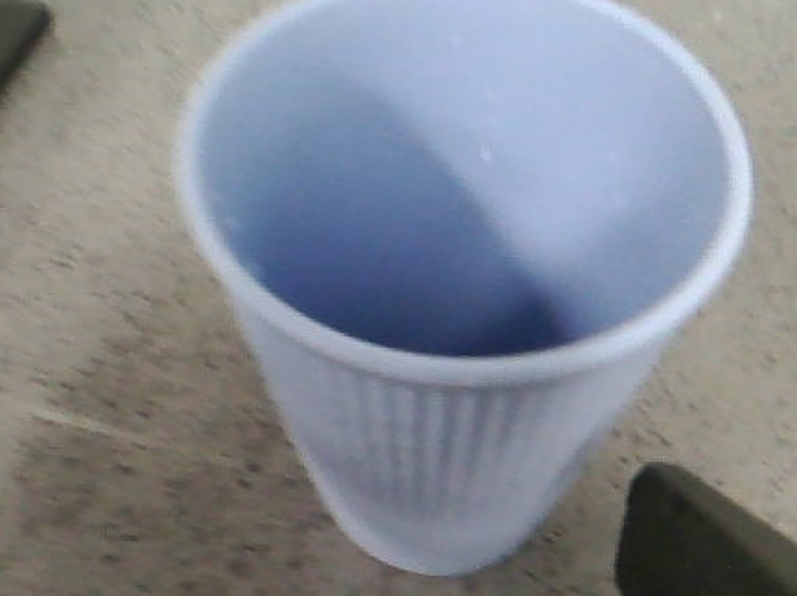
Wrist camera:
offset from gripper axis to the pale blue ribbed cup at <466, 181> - 3.0 centimeters right, 2.7 centimeters up
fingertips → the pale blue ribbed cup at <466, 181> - 8.6 centimeters
